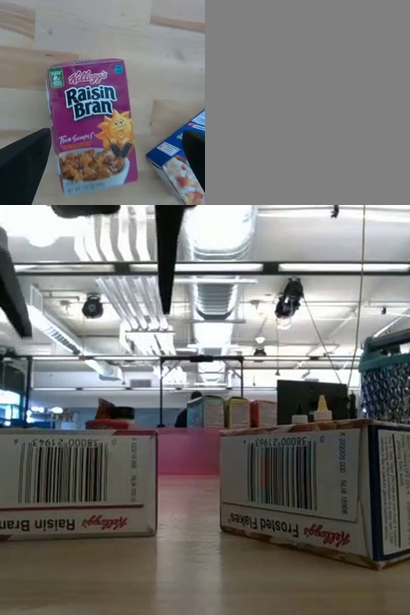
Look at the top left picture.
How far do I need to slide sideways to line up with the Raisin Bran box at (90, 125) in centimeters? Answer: 1.9 cm left.
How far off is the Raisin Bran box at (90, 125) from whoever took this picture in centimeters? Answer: 16.9 cm.
